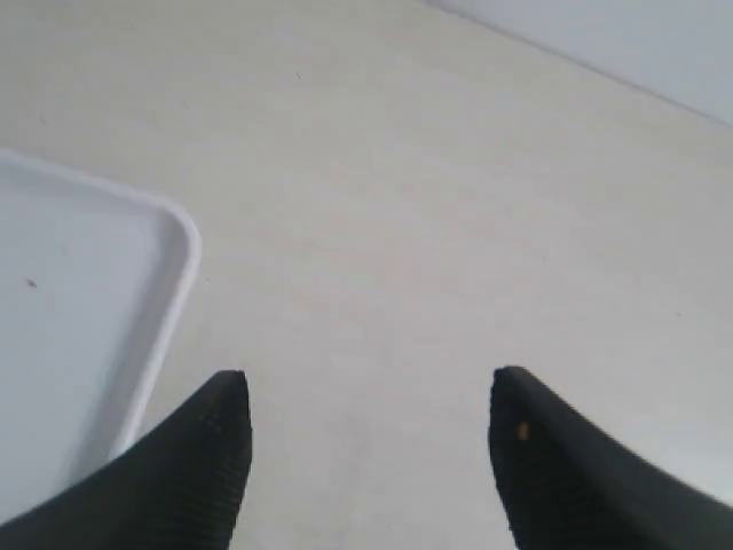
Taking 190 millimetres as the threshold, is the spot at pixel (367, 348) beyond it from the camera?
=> yes
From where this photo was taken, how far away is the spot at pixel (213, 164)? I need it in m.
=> Depth: 0.316 metres.
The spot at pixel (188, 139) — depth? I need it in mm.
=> It's about 316 millimetres away.
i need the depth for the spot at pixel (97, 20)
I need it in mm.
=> Its depth is about 322 millimetres.
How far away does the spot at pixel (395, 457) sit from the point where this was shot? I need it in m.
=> 0.301 metres from the camera.
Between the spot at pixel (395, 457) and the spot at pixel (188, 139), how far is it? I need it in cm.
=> About 20.7 centimetres apart.
